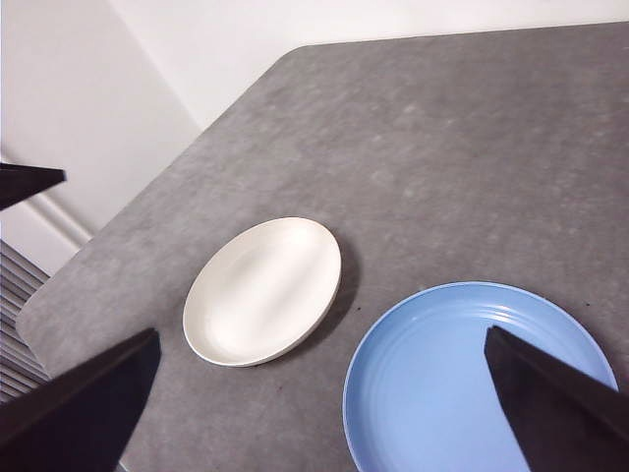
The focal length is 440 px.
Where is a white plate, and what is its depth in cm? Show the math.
Pixel: (265, 290)
Endpoints: (200, 355), (327, 229)
Size in pixels = √((327 - 200)² + (355 - 229)²) = 179 px
True size ≈ 19.7 cm
Depth = focal length × true size / size in pixels = 440 × 19.7 / 179 = 48.4 cm
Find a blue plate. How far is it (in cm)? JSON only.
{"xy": [423, 410], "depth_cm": 35.9}
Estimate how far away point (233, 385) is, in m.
0.457
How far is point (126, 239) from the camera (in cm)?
73.3
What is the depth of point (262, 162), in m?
0.726
